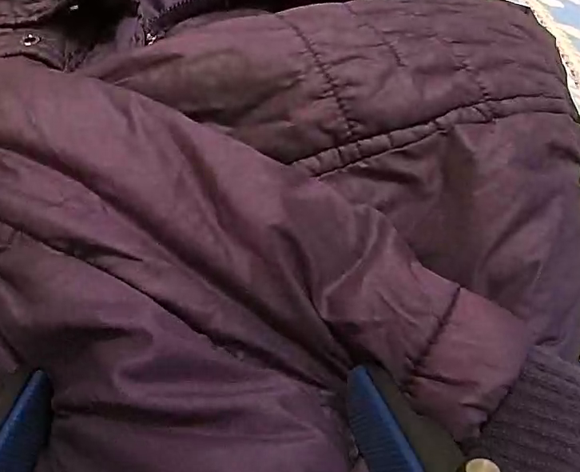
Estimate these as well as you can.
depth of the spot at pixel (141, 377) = 9.4 centimetres.
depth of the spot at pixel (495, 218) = 13.4 centimetres.
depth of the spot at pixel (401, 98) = 14.6 centimetres.
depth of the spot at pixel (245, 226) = 11.2 centimetres.
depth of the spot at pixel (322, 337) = 10.9 centimetres.
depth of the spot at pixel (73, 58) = 19.8 centimetres.
